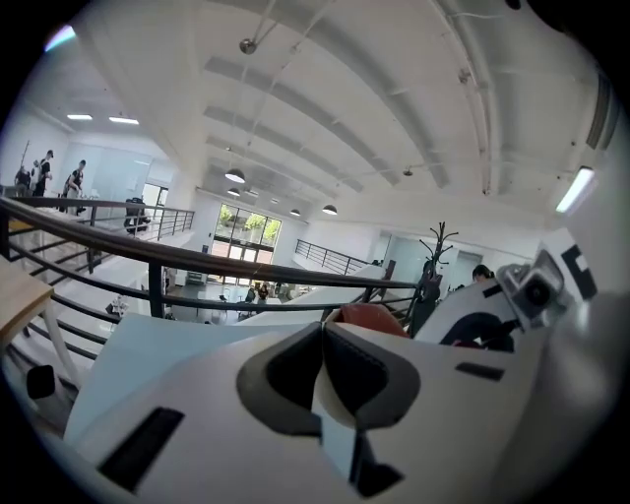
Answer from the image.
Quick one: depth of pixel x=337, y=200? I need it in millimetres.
Approximately 6332 millimetres.
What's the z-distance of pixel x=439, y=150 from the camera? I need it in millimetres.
The camera is 2102 millimetres from pixel x=439, y=150.
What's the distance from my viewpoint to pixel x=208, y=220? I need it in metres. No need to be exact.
It's roughly 5.97 metres from the lens.
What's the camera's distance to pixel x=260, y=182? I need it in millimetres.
Its depth is about 6059 millimetres.
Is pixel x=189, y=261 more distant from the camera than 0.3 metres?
Yes
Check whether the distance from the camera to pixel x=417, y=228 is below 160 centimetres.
No
